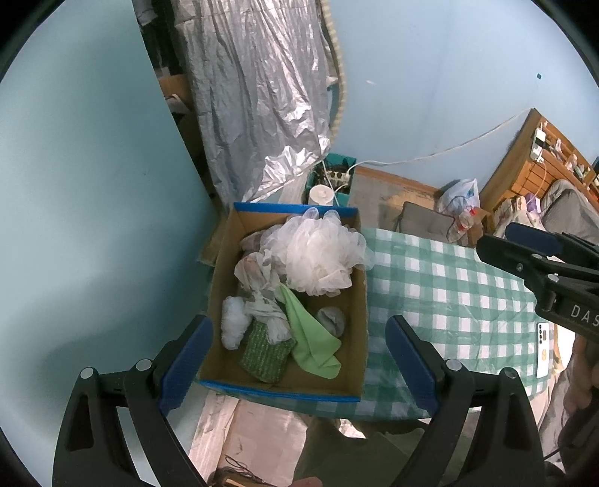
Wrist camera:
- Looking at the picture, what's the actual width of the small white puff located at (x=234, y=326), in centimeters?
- Approx. 4.7 cm.
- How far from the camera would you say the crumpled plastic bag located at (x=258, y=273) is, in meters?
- Approx. 0.343 m.
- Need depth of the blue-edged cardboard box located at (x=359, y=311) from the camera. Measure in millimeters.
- Approx. 329 mm.
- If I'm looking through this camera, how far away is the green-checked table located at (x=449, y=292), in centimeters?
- Approx. 41.3 cm.
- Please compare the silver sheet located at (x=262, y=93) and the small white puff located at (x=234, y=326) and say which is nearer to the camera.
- The small white puff.
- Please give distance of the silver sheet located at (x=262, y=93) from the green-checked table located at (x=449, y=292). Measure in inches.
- Approx. 22.8 in.
